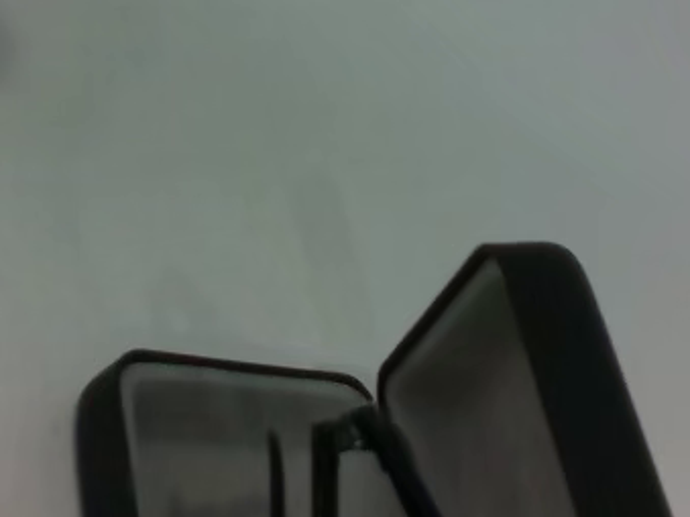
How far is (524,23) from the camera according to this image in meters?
0.410

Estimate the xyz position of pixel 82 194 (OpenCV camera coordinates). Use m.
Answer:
(-0.055, -0.013, 0.254)

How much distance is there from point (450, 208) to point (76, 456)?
14.2 centimetres

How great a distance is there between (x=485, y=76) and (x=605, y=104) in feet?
0.204

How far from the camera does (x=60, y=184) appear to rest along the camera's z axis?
0.251 metres

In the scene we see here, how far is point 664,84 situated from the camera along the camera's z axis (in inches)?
17.82

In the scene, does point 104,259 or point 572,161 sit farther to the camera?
point 572,161

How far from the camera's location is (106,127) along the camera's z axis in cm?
26.6

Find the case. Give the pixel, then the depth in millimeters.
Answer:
(123, 507), 218 millimeters

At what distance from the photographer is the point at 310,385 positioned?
266 mm

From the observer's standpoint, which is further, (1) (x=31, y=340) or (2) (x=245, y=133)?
(2) (x=245, y=133)

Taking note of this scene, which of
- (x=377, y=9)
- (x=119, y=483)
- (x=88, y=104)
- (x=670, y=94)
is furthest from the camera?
(x=670, y=94)

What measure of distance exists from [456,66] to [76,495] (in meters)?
0.196

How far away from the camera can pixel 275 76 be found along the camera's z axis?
1.022 feet

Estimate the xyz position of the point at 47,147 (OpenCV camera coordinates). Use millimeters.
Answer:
(-62, -23, 253)

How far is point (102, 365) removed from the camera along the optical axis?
240 mm

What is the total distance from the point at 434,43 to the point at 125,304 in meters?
0.157

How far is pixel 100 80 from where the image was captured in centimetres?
27.1
